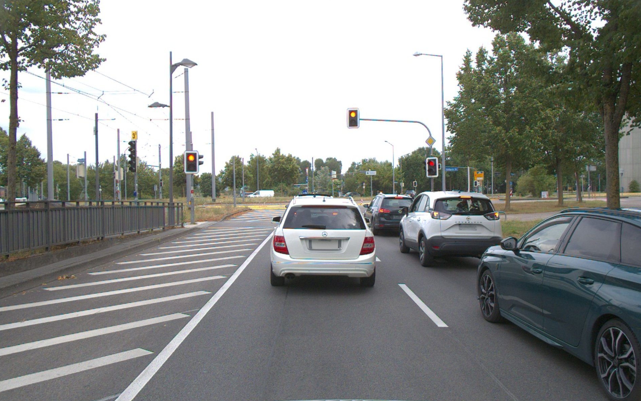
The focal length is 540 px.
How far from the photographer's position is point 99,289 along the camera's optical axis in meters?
8.72

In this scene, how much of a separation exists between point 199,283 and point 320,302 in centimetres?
254

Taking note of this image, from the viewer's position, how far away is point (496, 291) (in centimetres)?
666

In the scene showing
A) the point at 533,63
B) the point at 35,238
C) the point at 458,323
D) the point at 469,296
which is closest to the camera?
the point at 458,323

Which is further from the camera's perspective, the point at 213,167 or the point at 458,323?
the point at 213,167

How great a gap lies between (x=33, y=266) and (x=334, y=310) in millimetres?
5852

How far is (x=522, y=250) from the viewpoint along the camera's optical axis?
607 cm

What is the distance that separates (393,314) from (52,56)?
8.57 m

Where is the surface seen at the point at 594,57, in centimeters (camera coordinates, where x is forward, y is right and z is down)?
(1053, 533, -266)

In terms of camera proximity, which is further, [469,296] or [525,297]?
[469,296]

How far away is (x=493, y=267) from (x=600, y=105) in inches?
240

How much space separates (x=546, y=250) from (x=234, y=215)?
87.8 ft

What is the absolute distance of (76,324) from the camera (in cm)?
640

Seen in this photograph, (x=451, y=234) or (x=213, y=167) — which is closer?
(x=451, y=234)

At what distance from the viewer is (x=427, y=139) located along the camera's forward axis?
1108 inches

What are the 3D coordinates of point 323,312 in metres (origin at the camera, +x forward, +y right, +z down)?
(7.38, 0.04, 1.45)

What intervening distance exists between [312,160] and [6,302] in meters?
33.2

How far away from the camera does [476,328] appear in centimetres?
640

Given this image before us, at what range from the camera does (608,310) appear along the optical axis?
170 inches

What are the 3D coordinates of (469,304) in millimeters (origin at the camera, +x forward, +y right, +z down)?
(7756, 2129, 1418)

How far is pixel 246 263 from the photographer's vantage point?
39.1ft

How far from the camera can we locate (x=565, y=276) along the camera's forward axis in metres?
4.98

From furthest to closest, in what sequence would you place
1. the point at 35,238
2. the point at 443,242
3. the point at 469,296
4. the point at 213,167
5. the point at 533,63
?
1. the point at 213,167
2. the point at 533,63
3. the point at 443,242
4. the point at 35,238
5. the point at 469,296
